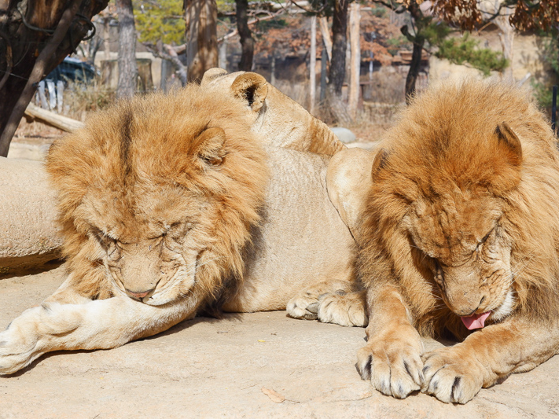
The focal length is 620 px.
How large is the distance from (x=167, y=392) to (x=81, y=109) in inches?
596

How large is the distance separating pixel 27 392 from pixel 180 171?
3.89 feet

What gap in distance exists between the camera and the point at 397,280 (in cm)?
335

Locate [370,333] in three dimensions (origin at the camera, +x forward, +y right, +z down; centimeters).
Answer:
(312, 46, 62)

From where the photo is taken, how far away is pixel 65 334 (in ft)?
9.41

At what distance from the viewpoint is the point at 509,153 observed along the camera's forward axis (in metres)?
2.74

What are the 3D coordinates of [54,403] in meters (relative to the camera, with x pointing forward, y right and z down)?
(2.50, -0.91, 0.79)

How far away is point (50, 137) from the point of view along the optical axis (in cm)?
1493

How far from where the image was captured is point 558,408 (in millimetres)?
2712

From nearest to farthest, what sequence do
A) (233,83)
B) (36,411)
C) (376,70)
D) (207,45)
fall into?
(36,411) → (233,83) → (207,45) → (376,70)

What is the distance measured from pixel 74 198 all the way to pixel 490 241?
1976 millimetres

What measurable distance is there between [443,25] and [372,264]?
14.3m

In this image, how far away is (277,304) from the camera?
4.19 m

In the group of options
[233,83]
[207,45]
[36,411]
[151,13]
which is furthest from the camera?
[151,13]

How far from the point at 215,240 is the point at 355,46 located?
3000 cm

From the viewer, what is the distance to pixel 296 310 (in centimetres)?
403

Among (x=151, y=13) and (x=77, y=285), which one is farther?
(x=151, y=13)

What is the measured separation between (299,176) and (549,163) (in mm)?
1933

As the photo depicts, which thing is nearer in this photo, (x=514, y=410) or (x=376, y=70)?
(x=514, y=410)

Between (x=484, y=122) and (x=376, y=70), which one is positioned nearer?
(x=484, y=122)

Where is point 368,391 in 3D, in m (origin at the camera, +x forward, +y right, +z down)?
(2.61, 0.37, 0.76)

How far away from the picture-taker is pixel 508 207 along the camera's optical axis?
2.75 metres

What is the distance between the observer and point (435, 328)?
3393mm
